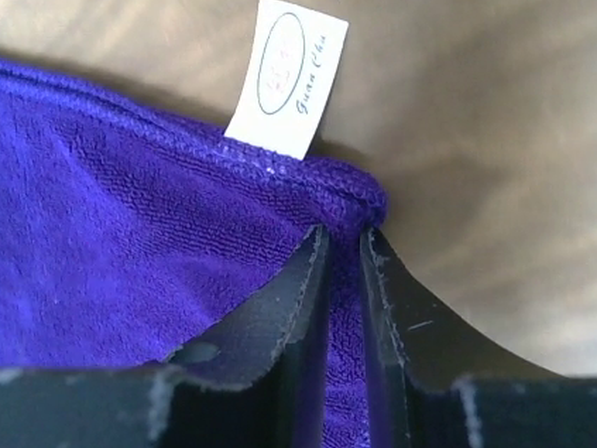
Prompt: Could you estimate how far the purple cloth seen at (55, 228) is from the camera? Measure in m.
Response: 0.229 m

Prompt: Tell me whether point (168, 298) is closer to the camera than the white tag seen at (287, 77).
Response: no

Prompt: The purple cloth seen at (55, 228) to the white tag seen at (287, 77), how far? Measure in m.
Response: 0.132 m

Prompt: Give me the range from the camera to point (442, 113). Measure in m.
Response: 0.140 m

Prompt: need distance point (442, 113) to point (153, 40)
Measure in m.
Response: 0.091 m

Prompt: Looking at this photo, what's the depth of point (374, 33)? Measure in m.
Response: 0.142 m

